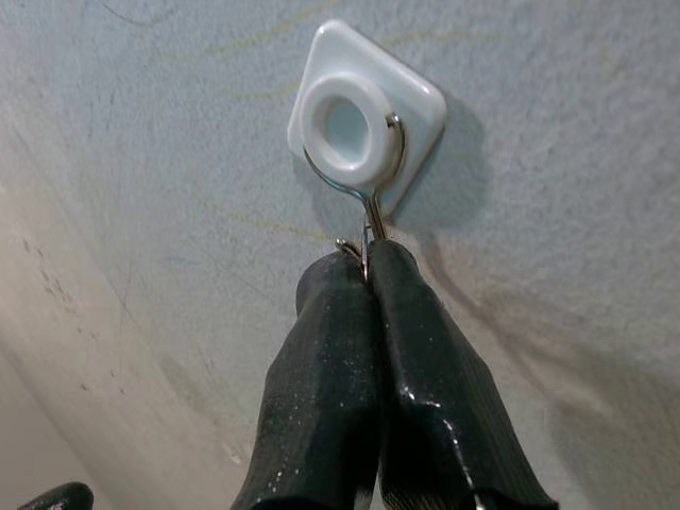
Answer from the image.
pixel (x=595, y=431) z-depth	12.0 centimetres.
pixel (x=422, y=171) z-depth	11.8 centimetres.
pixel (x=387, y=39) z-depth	10.7 centimetres.
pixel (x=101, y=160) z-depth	24.6 centimetres.
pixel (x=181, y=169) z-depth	19.4 centimetres.
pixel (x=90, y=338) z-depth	45.4 centimetres.
